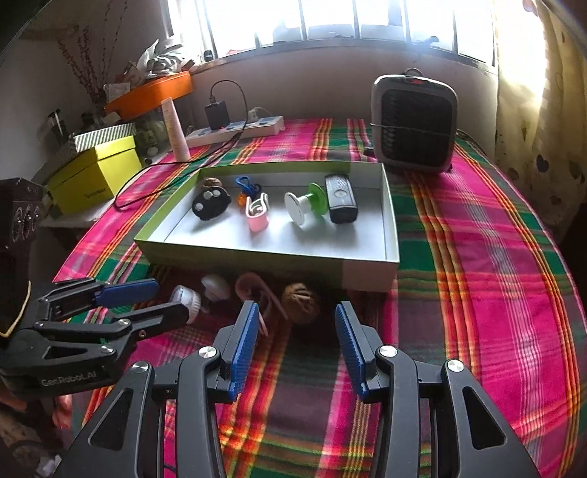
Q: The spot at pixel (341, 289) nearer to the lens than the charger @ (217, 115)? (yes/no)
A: Yes
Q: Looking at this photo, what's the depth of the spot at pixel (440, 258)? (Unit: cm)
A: 17.7 cm
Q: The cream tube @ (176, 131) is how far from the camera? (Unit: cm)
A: 39.2 cm
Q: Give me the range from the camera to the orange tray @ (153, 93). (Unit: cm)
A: 43.8 cm
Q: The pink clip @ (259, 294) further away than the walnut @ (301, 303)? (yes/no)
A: Yes
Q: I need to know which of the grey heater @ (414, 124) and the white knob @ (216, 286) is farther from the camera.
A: The grey heater
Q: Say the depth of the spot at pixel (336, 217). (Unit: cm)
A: 21.4 cm
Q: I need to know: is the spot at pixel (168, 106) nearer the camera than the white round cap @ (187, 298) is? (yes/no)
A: No
